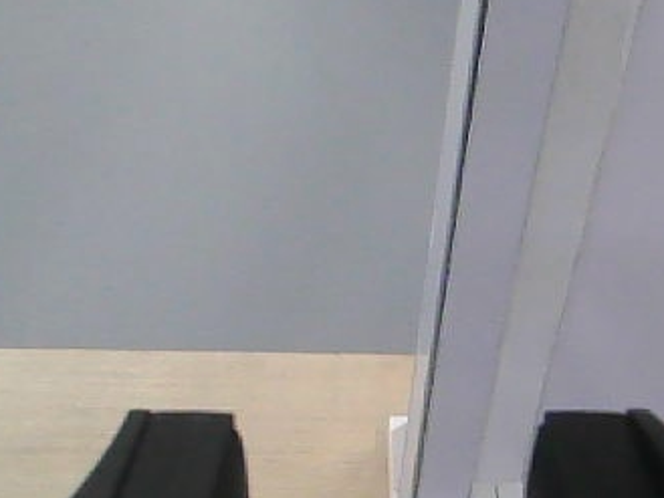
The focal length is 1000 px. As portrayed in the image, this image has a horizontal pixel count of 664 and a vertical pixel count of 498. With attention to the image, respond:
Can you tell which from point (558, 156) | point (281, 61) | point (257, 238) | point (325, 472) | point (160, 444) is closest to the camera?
point (160, 444)

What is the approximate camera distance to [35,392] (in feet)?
4.513

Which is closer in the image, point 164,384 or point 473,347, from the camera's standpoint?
point 473,347

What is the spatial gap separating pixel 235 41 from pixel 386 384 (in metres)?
0.916

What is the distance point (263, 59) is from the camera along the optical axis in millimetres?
1982

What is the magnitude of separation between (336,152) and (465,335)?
130.2 cm

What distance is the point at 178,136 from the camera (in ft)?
5.904

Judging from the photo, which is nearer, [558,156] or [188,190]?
[558,156]

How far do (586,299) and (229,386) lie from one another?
95.0 cm

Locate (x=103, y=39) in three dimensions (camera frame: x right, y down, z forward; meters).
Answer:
(-0.451, -0.418, 2.015)

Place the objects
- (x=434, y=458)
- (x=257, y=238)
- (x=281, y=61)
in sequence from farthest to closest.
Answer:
1. (x=281, y=61)
2. (x=257, y=238)
3. (x=434, y=458)

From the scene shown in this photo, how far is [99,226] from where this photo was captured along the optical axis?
5.309 feet

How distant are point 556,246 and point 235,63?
157.5cm

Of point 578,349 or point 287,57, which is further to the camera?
point 287,57

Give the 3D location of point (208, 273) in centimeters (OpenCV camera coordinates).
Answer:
(-18.8, 3.5, 155.1)

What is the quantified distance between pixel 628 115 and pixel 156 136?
145.3 cm

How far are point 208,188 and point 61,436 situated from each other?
52.3cm

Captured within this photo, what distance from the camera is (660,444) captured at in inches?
4.13

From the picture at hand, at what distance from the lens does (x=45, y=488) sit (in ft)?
4.152

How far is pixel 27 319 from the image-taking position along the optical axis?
1.471m

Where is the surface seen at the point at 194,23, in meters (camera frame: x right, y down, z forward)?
(-0.283, -0.466, 2.075)

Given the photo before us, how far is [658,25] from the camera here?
0.391 meters

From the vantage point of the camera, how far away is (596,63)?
15.62 inches
